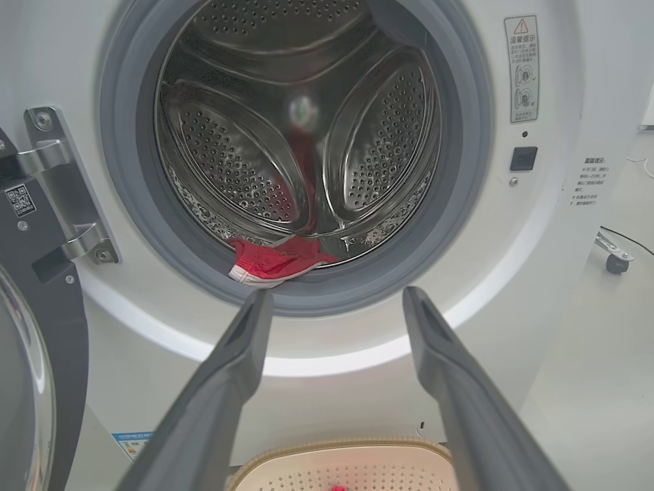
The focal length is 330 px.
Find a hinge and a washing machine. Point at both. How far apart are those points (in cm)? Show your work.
Hinge: at (48, 162), depth ≈ 23.9 cm
Washing machine: at (133, 131), depth ≈ 25.3 cm
Difference in the image plane ≈ 6.1 cm
Depth difference = 25.3 - 23.9 = 1.4 cm
Total distance = √(difference in the image plane² + depth difference²) = √(6.1² + 1.4²) = 6.3 cm
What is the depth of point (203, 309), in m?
0.344
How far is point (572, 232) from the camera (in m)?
0.310
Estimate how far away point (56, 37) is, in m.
0.219
